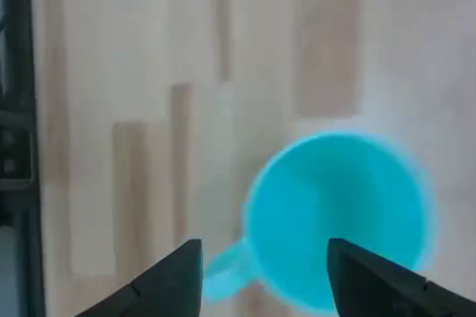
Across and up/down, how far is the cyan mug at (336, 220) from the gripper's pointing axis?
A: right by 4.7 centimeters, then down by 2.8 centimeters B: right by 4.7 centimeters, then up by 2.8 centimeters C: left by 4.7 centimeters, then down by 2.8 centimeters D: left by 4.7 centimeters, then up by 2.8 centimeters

A

